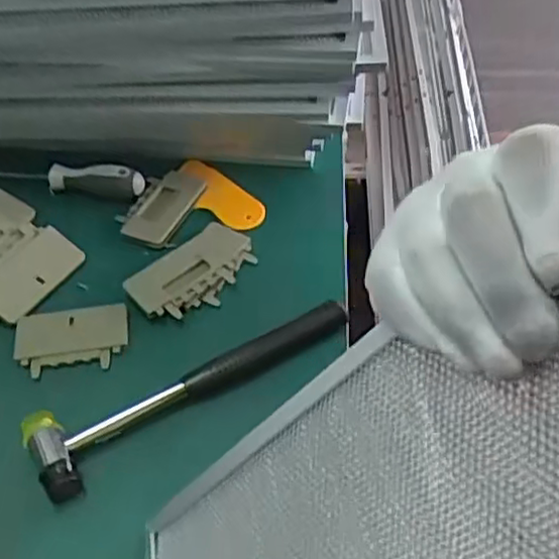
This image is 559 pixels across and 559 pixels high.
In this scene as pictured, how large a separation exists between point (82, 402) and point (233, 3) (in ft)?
1.02

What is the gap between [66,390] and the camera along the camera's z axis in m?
0.51

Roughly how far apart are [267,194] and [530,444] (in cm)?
50.6

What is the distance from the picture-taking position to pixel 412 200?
27.6 centimetres

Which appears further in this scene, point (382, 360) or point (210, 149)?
point (210, 149)

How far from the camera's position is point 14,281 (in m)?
0.56

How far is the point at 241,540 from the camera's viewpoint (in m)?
0.35

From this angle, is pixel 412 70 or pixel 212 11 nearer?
pixel 212 11

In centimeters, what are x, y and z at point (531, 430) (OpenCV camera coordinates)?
(8.5, 5.1, 23.4)

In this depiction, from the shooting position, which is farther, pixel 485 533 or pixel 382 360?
pixel 382 360

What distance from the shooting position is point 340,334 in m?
0.53

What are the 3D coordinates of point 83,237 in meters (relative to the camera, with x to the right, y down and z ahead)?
(-0.168, -0.036, 0.600)

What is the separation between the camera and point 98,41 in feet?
1.71

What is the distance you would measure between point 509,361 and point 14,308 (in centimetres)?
43.3

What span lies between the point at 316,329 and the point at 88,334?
17.5 cm

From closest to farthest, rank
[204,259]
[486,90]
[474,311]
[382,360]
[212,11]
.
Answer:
[474,311] < [382,360] < [212,11] < [204,259] < [486,90]

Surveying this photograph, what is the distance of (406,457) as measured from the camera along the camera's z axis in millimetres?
279

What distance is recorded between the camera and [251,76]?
0.56 metres

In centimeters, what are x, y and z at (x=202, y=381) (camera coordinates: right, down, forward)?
(-5.5, 7.3, 49.5)

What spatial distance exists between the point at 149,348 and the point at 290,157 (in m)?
0.23

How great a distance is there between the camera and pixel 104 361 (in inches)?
20.53

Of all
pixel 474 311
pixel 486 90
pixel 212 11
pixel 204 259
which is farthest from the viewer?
pixel 486 90

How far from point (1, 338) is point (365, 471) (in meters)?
0.35
